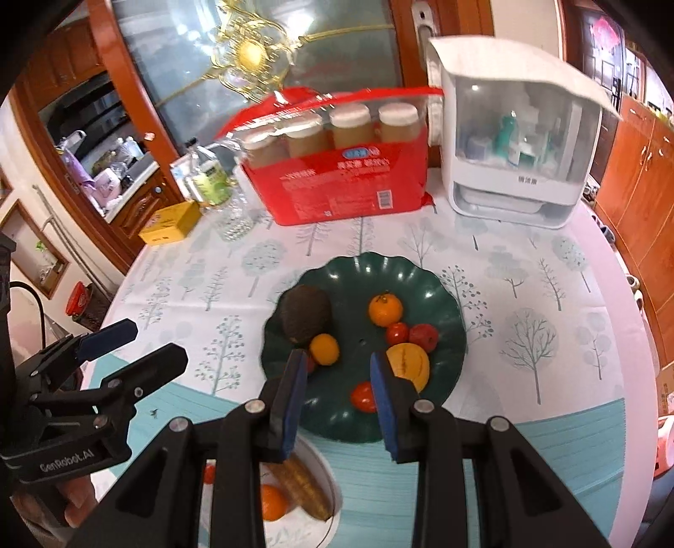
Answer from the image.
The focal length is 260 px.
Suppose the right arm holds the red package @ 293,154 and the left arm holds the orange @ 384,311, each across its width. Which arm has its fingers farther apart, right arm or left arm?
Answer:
Right arm.
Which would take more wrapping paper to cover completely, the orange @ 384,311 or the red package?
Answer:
The red package.
